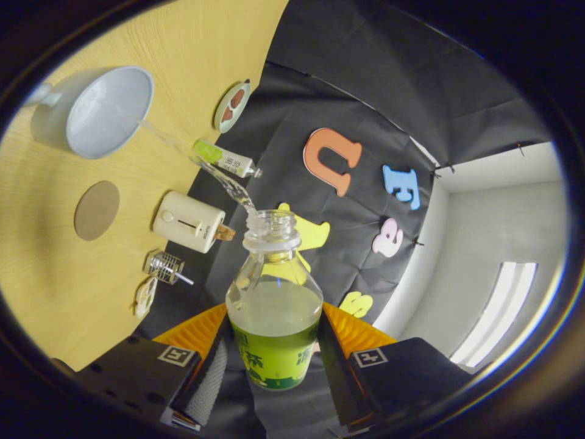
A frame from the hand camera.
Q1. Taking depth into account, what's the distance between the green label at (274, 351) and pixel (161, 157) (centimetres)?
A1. 49.3

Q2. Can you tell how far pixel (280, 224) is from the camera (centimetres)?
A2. 10.3

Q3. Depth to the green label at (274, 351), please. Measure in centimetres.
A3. 8.9

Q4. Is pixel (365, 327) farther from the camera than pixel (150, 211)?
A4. No.

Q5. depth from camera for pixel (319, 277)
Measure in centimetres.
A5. 94.0

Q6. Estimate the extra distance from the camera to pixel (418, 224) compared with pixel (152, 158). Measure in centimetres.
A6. 85.3

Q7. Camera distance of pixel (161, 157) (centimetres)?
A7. 37.2

